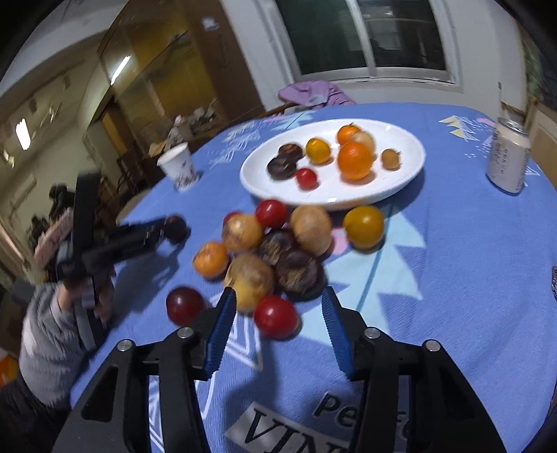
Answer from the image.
| measured depth of point (369, 126) | 30.7 centimeters. |
| estimated depth of point (257, 362) | 14.1 centimeters. |
| true distance point (434, 215) to point (136, 168) | 209.0 centimeters. |
| depth order point (136, 168) vs point (291, 77) - farther | Point (136, 168). |
| camera-to-point (256, 92) distance | 127.2 centimeters. |
| point (316, 65) camera distance | 111.7 centimeters. |
| sensor-to-point (434, 215) distance | 18.0 centimeters. |
| range point (291, 77) to point (316, 65) | 20.4 centimeters. |
